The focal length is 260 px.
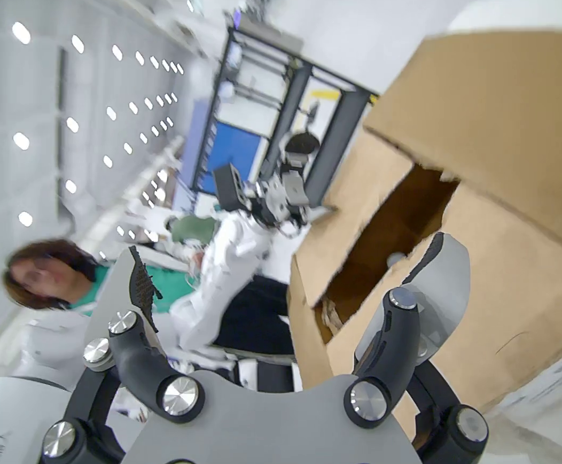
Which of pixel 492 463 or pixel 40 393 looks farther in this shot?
pixel 40 393

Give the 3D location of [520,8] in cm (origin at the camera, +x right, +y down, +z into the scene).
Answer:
(32.0, -29.7, 30.1)

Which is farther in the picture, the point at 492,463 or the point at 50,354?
the point at 50,354

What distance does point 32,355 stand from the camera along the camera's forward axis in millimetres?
404

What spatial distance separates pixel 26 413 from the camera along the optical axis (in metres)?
0.301

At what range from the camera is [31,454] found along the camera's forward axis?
0.268 m

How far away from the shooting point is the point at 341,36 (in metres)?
2.536

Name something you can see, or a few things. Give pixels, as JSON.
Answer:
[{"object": "box", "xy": [489, 163]}]

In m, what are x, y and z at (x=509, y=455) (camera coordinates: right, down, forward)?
(0.232, 0.228, 0.239)

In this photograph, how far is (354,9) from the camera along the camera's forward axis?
2353 millimetres

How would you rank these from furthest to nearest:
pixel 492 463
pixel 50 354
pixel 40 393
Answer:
1. pixel 50 354
2. pixel 40 393
3. pixel 492 463

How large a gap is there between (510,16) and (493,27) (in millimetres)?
26

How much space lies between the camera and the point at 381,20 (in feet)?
6.155

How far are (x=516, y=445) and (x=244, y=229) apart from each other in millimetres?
451

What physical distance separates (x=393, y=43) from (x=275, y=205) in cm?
195.0

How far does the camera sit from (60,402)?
13.01 inches

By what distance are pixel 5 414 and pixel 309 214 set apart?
0.465m

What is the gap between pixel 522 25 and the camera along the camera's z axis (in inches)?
11.70
